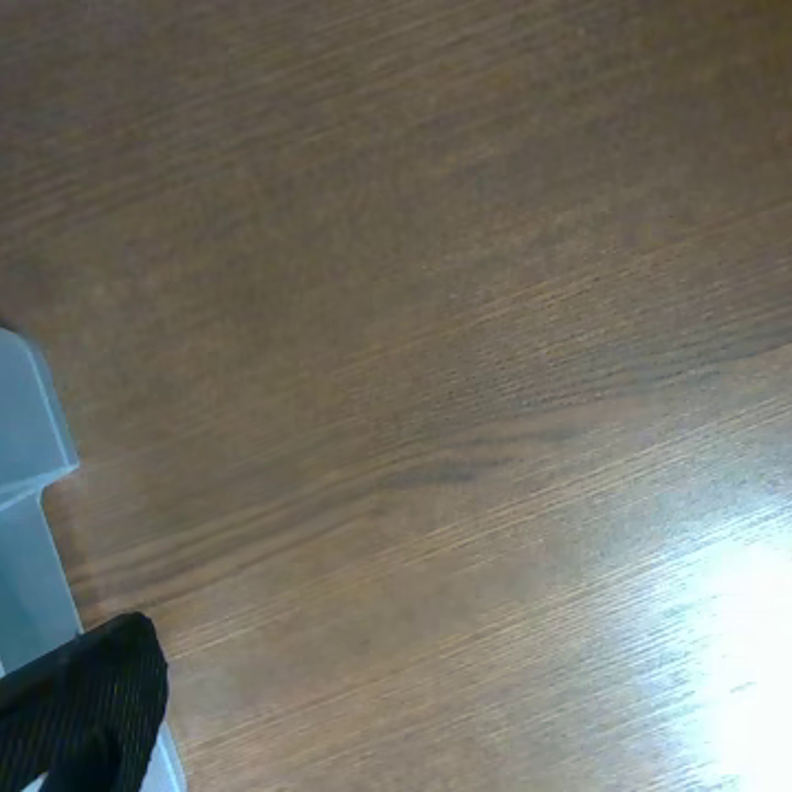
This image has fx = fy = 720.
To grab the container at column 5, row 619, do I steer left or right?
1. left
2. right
1
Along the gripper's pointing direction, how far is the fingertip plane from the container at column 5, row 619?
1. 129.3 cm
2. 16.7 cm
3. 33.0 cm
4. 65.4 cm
2
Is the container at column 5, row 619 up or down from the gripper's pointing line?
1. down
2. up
1
